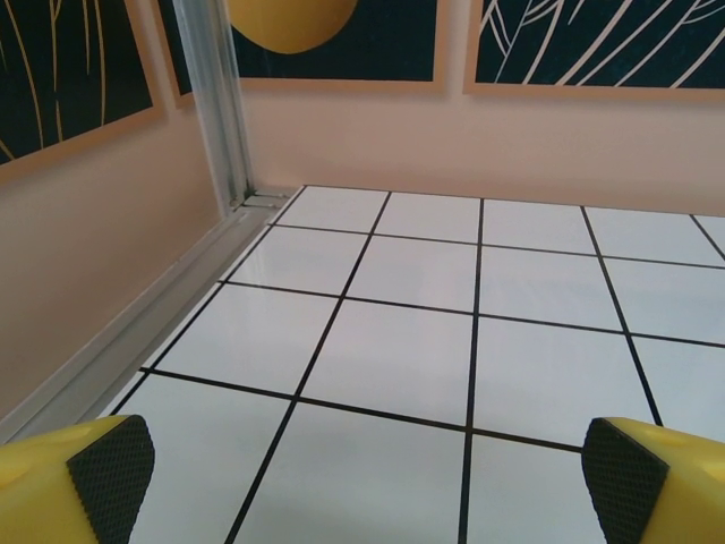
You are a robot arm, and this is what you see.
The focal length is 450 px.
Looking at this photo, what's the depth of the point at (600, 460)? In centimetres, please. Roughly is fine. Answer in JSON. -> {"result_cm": 9}
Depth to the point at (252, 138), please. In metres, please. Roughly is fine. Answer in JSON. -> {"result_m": 0.54}
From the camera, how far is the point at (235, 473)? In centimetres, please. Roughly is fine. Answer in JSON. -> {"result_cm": 23}
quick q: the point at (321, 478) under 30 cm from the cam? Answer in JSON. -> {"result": true}
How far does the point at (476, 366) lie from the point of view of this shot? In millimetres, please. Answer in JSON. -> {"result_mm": 281}
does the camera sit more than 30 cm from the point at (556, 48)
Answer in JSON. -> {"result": true}
